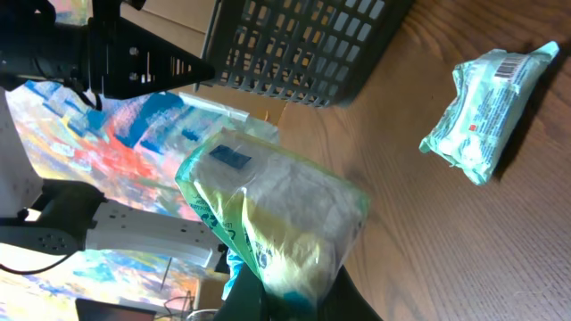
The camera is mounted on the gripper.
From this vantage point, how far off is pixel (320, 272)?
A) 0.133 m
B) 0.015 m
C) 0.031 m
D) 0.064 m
D) 0.064 m
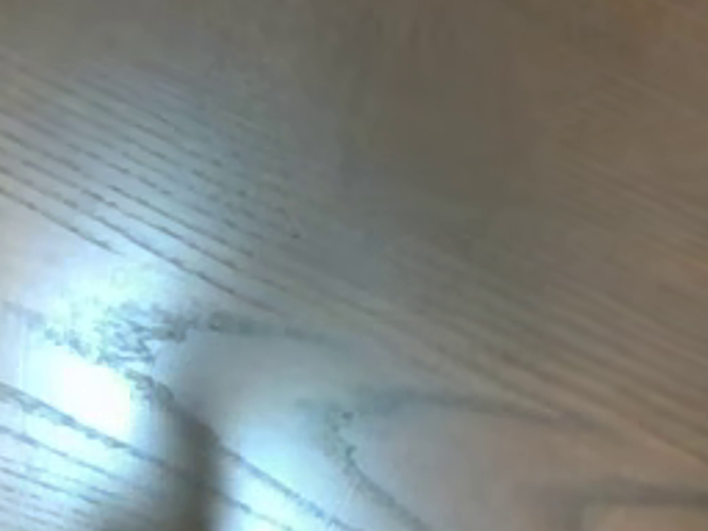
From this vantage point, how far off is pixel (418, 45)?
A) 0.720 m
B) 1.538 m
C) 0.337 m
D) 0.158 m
C) 0.337 m
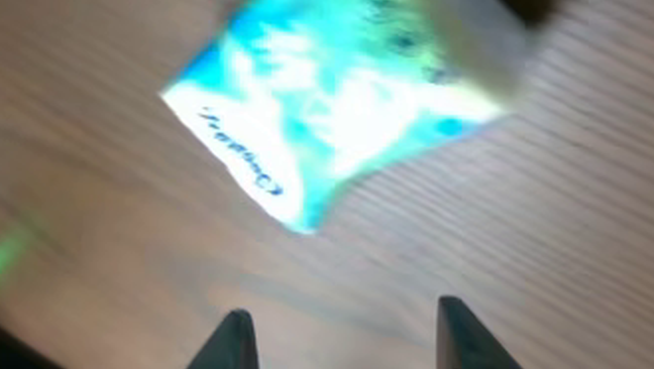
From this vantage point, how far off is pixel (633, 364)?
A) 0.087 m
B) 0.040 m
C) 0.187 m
C) 0.187 m
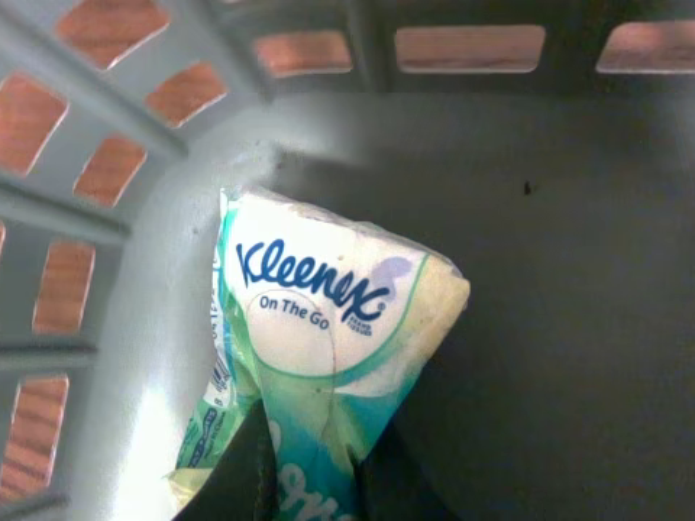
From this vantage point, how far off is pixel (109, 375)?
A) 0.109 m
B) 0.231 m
A) 0.109 m
